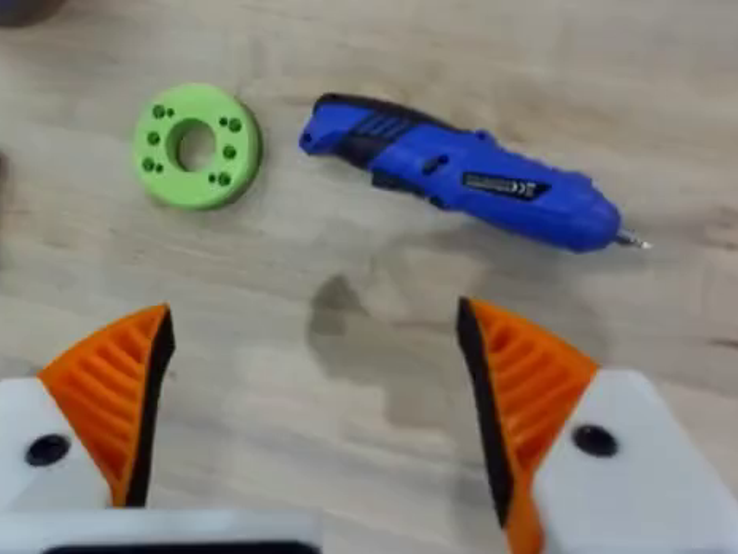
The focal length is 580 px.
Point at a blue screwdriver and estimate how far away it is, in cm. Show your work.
Position in the image: (430, 159)
Edges: (311, 119), (621, 222)
Span in the image = √((621 - 311)² + (222 - 119)²) = 327 px
Actual span ≈ 19.8 cm
Distance = focal length × actual span / span in the image = 580 × 19.8 / 327 = 35.1 cm
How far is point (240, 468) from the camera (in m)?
0.428
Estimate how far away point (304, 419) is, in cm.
41.8
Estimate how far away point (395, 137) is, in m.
0.362
